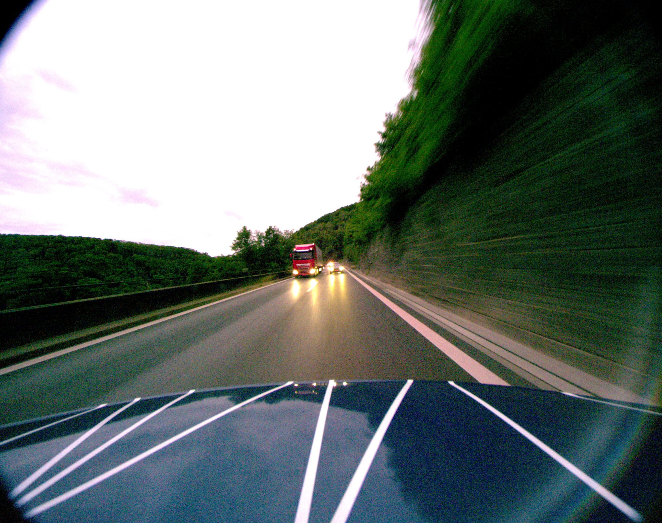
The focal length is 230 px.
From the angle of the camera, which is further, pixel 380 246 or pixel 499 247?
pixel 380 246

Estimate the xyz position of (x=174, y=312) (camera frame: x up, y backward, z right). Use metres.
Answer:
(-1.71, -8.21, -5.58)

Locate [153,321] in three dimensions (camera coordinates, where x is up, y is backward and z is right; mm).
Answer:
(-1748, -7063, -5431)

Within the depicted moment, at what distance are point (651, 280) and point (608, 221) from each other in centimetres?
92

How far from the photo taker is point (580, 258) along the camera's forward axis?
10.4 ft

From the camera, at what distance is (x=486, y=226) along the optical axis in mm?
5378

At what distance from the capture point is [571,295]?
124 inches

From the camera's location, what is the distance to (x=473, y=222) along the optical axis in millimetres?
5953

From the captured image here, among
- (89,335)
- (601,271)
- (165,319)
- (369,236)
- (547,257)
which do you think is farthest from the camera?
(369,236)

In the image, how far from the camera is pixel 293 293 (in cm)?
1353

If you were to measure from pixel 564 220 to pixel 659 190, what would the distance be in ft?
3.30

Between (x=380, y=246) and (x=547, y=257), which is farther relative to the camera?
(x=380, y=246)

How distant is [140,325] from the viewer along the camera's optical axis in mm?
6613

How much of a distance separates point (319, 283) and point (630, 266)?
1645cm

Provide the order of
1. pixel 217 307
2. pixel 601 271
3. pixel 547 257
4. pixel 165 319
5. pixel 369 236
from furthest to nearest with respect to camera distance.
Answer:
pixel 369 236 → pixel 217 307 → pixel 165 319 → pixel 547 257 → pixel 601 271

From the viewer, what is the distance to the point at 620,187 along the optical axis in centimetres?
284

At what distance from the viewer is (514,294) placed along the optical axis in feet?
13.6

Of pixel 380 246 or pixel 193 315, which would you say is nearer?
pixel 193 315

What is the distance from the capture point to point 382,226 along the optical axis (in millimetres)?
20398

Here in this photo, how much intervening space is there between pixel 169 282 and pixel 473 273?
10.4m

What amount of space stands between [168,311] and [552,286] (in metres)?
10.7

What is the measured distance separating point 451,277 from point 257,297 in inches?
372

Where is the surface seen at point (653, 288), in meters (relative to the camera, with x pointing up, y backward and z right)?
(-0.25, -2.36, 3.27)
